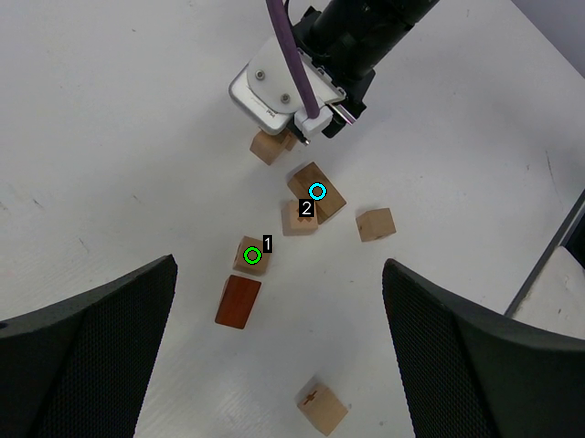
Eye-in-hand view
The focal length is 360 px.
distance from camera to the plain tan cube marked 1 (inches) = 13.6
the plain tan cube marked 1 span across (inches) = 1.3
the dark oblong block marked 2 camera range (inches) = 15.1
